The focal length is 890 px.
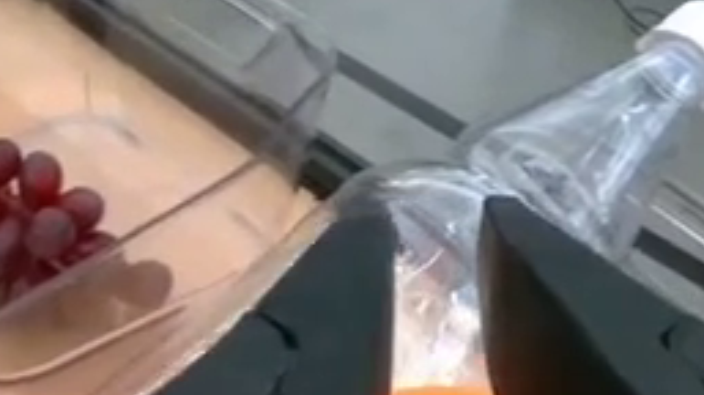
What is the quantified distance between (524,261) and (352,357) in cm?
2.5

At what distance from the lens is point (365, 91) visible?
5.422 feet

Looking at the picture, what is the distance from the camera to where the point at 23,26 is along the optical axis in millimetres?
378

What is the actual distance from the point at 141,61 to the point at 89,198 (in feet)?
0.27

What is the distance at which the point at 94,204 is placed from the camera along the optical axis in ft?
1.02

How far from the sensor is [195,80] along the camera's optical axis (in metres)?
0.37

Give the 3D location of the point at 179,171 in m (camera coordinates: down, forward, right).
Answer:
(-0.011, 0.337, -0.065)

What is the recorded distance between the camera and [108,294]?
0.30 meters

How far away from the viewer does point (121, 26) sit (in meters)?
0.38

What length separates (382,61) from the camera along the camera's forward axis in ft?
5.62

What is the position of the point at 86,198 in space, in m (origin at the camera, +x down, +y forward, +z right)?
(0.000, 0.314, -0.094)

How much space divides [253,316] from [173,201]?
25.9 centimetres

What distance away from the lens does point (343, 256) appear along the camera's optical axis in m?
0.09

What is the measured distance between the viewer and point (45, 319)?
0.940 ft

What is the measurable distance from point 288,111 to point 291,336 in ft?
0.98

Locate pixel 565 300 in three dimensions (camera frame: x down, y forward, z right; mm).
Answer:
(9, 78, 18)
